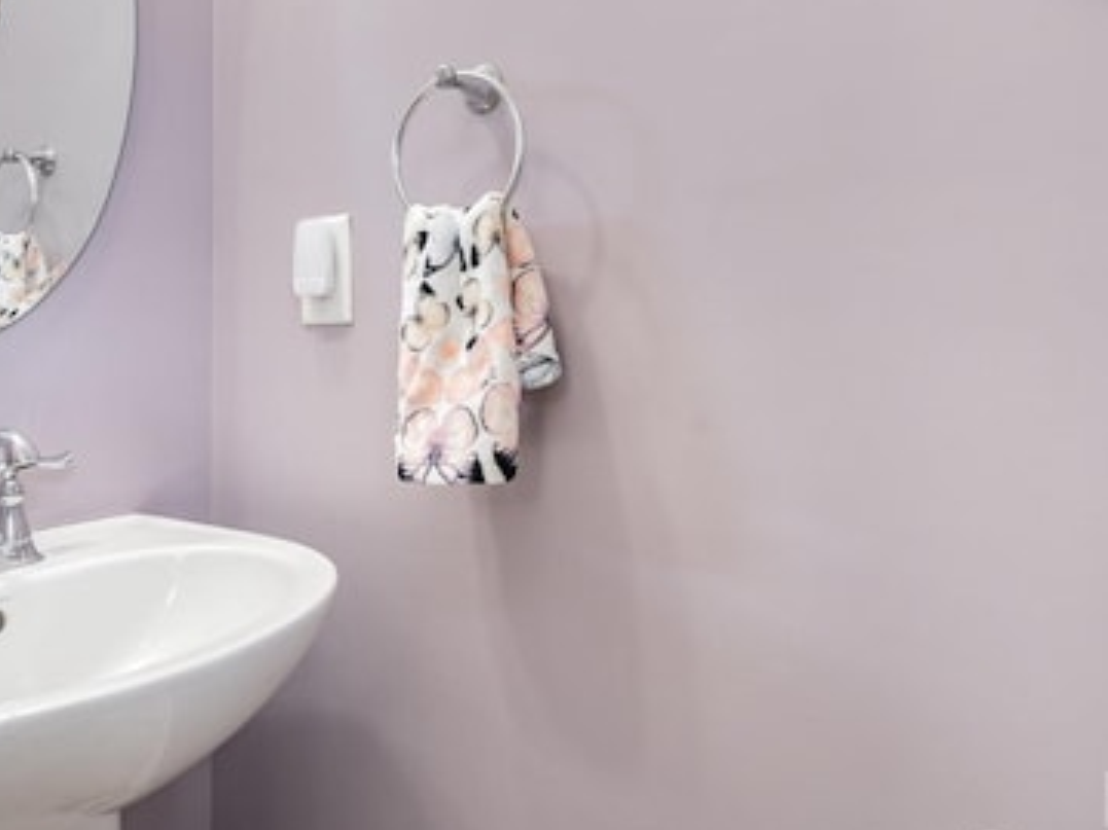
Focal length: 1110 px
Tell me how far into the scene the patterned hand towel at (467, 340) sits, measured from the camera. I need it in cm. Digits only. 116.1
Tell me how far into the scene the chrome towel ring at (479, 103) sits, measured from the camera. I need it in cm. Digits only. 126.1
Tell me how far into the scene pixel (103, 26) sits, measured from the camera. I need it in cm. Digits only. 139.8
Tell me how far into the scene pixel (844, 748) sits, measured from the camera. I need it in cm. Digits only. 106.5
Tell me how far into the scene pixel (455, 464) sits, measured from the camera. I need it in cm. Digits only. 113.9
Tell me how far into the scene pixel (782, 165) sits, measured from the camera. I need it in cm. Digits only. 108.7
